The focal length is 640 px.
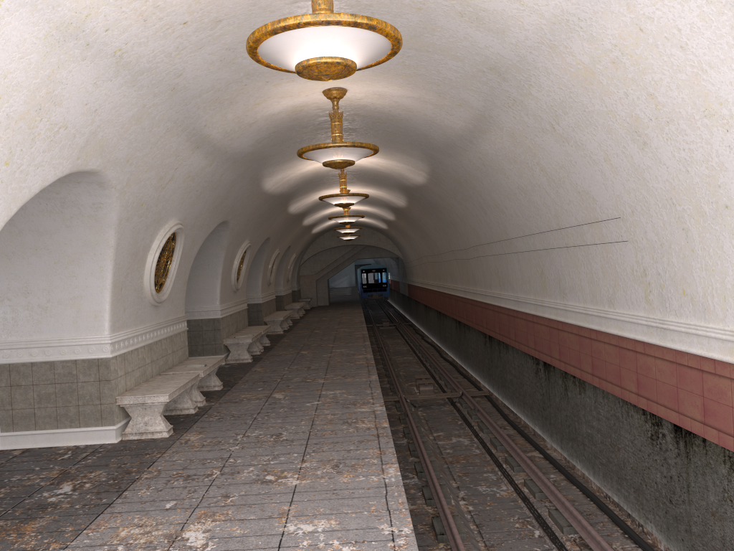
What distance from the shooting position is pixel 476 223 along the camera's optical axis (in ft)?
39.9

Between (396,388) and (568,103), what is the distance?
32.0 ft

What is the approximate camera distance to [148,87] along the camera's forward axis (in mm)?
5461

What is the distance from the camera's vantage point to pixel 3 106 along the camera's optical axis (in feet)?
13.4

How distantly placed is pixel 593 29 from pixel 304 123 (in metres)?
5.41

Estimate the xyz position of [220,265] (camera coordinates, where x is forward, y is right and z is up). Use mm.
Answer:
(13123, -3026, 200)

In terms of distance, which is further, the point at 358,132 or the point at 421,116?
the point at 358,132

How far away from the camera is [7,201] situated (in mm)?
4710

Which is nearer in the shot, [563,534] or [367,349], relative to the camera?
[563,534]

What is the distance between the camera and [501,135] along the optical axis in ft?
24.5

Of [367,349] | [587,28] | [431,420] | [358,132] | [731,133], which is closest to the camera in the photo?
[731,133]

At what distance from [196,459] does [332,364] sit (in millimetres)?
6131

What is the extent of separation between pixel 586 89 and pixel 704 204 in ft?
4.28

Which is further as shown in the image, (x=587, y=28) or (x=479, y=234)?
(x=479, y=234)

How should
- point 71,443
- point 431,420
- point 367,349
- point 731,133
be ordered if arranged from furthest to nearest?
point 367,349 → point 431,420 → point 71,443 → point 731,133

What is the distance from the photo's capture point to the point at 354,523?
15.0 feet

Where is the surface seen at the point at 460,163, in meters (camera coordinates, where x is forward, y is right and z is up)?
(9.82, 1.45, 1.73)

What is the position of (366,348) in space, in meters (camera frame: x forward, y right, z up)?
(14.62, -0.01, -1.67)

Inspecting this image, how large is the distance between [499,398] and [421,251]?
34.2ft

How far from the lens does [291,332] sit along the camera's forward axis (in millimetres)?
19581

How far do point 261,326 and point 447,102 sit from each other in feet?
32.8

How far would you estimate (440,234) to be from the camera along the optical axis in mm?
16962

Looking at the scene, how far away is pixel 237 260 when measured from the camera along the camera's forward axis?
563 inches
